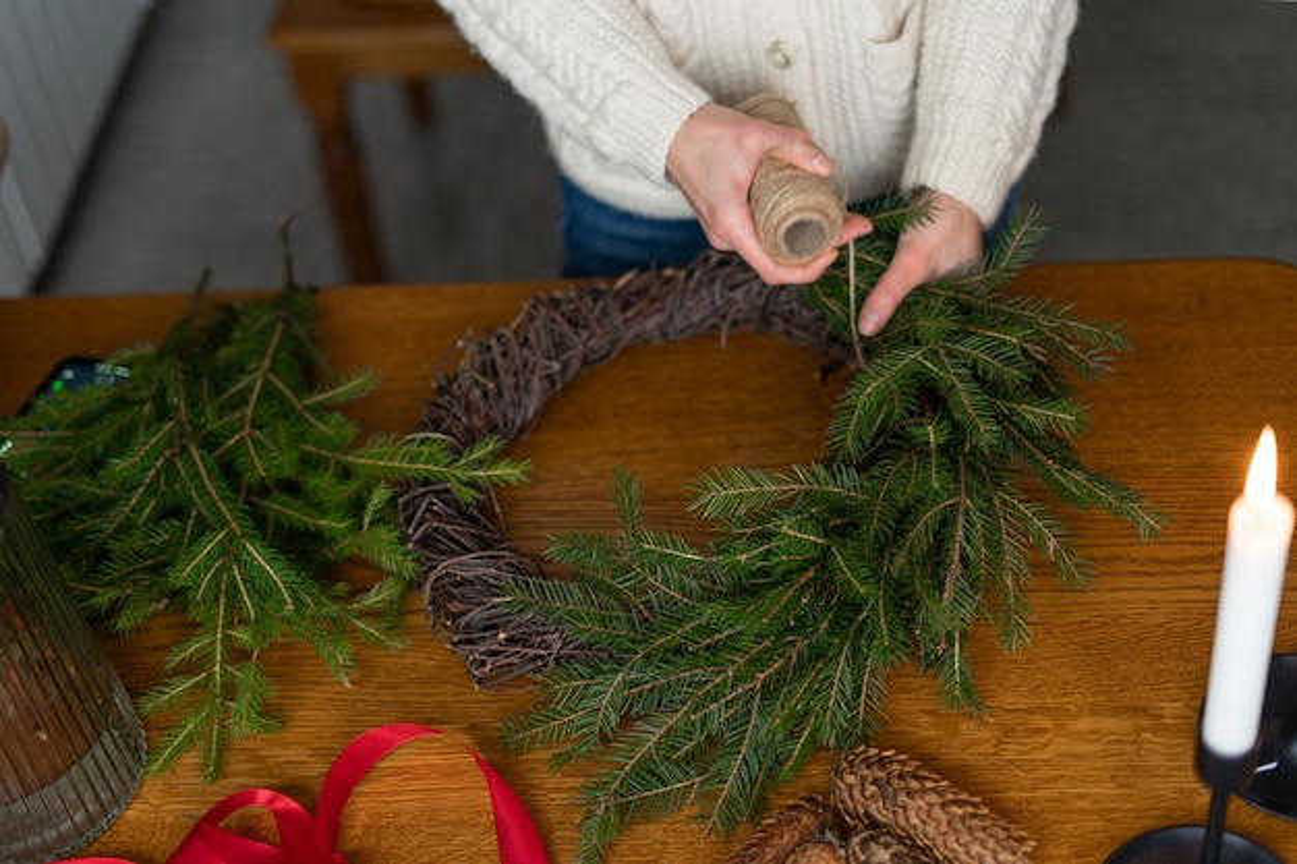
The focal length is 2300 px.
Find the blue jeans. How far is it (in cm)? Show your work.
Location: (643, 237)
Opposite edges: (564, 237), (1003, 224)
Apparent size = √((1003 - 564)² + (237 - 224)²) = 439 px
Actual size ≈ 33.9 cm
Distance from the camera = focal length × actual size / apparent size = 2300 × 33.9 / 439 = 177.6 cm
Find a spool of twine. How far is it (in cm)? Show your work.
Location: (790, 195)
Opposite edges: (763, 94), (809, 260)
Apparent size = √((809 - 763)² + (260 - 94)²) = 172 px
Actual size ≈ 10.5 cm
Distance from the camera = focal length × actual size / apparent size = 2300 × 10.5 / 172 = 140.4 cm
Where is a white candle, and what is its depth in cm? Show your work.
Location: (1248, 606)
Opposite edges: (1227, 755), (1269, 427)
Apparent size = √((1269 - 1227)² + (755 - 427)²) = 331 px
Actual size ≈ 15.4 cm
Distance from the camera = focal length × actual size / apparent size = 2300 × 15.4 / 331 = 107.0 cm
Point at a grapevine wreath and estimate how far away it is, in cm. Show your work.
Location: (780, 541)
Opposite edges: (475, 678), (1121, 349)
Apparent size = √((1121 - 475)² + (678 - 349)²) = 725 px
Actual size ≈ 42.2 cm
Distance from the camera = focal length × actual size / apparent size = 2300 × 42.2 / 725 = 133.9 cm
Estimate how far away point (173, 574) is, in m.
1.372
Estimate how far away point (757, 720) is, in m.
1.286
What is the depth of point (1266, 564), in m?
1.050
